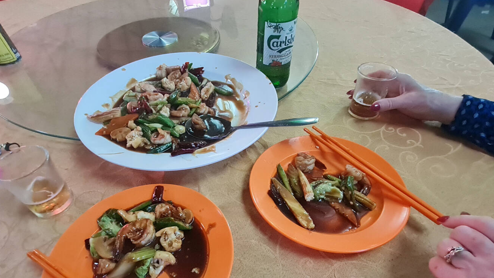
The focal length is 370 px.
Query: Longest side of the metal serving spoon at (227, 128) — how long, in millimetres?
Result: About 203 millimetres, I think.
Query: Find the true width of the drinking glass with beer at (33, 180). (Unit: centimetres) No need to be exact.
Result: Just about 7 centimetres.
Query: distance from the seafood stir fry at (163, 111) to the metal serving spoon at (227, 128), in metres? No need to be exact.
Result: Roughly 0.11 metres in a straight line.
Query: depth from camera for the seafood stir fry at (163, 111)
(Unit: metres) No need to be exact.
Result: 0.59 metres or so.
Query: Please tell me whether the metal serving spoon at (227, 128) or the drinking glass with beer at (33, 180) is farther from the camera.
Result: Farther: the metal serving spoon
